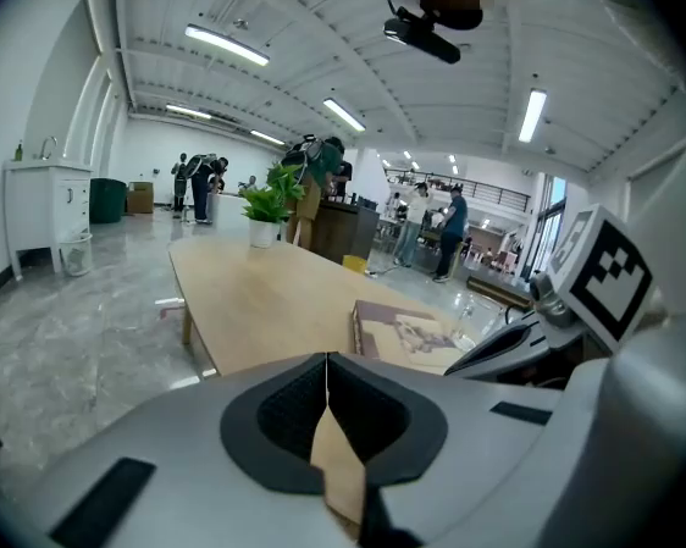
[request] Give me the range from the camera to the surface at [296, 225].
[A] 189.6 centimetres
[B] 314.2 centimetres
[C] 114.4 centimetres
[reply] A
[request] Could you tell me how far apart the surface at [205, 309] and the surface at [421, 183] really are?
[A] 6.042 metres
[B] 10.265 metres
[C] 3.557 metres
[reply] C
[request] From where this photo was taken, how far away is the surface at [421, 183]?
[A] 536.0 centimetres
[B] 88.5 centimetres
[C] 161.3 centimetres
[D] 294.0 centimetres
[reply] D
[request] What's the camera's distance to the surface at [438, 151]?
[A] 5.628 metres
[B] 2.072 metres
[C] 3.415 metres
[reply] C
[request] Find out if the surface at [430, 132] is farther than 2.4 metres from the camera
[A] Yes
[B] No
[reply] A
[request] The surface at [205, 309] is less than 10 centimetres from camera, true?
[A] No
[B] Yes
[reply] A
